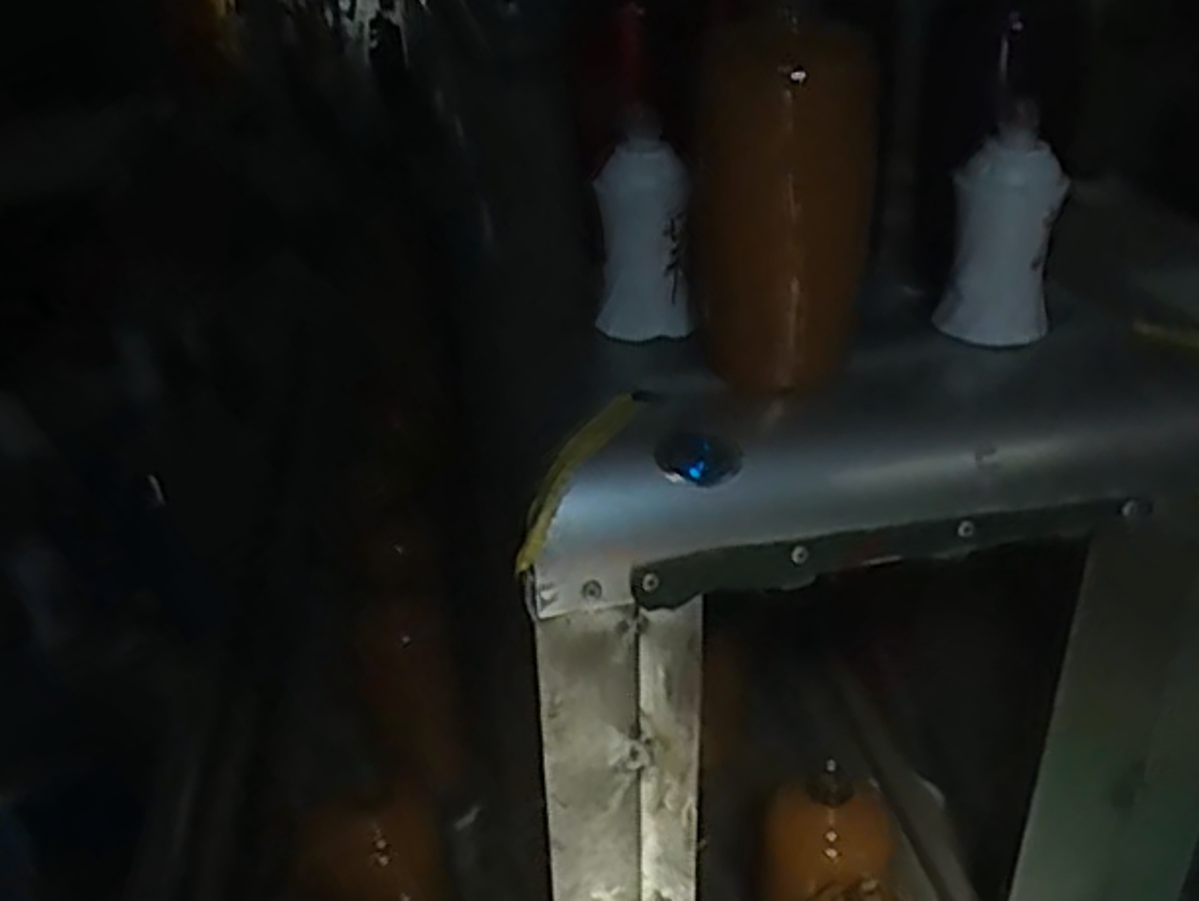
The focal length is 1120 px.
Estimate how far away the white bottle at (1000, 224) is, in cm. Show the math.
Endpoints: (1019, 127), (986, 347)
True span ≈ 11.8 cm
Apparent span = √((1019 − 986)² + (347 − 127)²) = 222 px
Distance = focal length × true span ÷ apparent span = 1120 × 11.8 ÷ 222 = 59.5 cm
